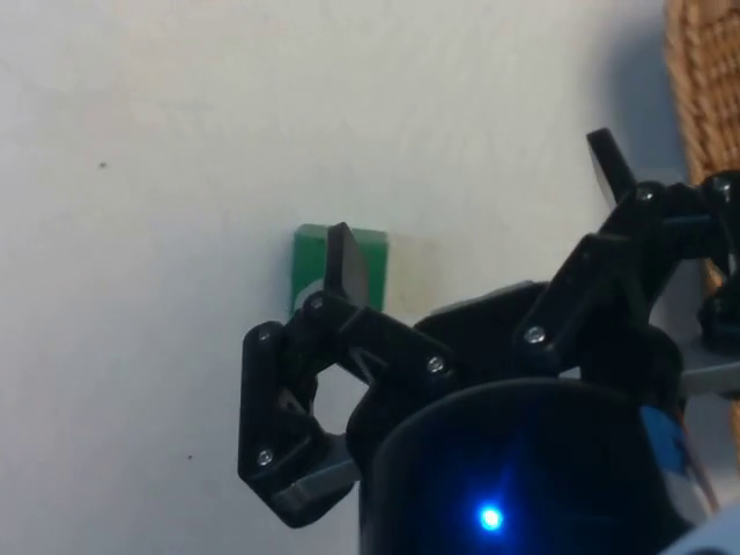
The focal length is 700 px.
Estimate depth: point <227, 340>. (Unit: inches) Digits only. Answer: 16.8
camera to the green block located at <310, 261> distance pls
(Unit: inches) Digits only. Answer: 14.5
I want to know how far point <158, 111> is from the green block located at <310, 261>. (Unit: inches) Digits only. Answer: 5.0
depth from camera for point <498, 258>
(Unit: inches) Digits only. Answer: 16.5
Report the depth value at point <415, 140>. (Unit: inches) Digits only. Answer: 15.9
Is point <128, 498> at less than 30 inches from the camera? Answer: yes
How far off is point <158, 111> from whoever took this picture? (Unit: inches) Digits only. Answer: 15.7
please estimate depth for point <219, 197>
(Unit: inches) Digits only. Answer: 16.1
